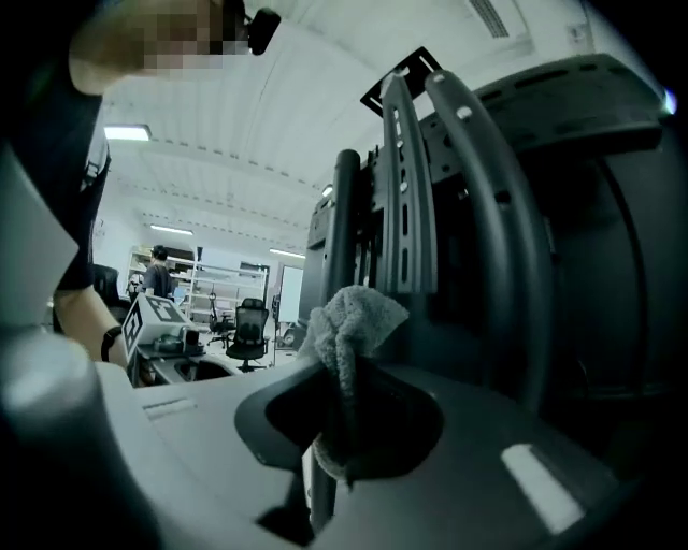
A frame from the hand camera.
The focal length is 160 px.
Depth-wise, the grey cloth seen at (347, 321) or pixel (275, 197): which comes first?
grey cloth seen at (347, 321)
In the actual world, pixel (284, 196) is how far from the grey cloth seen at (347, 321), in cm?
303.2
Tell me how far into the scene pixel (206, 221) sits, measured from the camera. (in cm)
348.5
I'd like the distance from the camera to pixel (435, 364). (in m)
0.174
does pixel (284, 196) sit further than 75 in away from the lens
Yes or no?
yes
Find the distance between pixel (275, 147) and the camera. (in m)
1.600
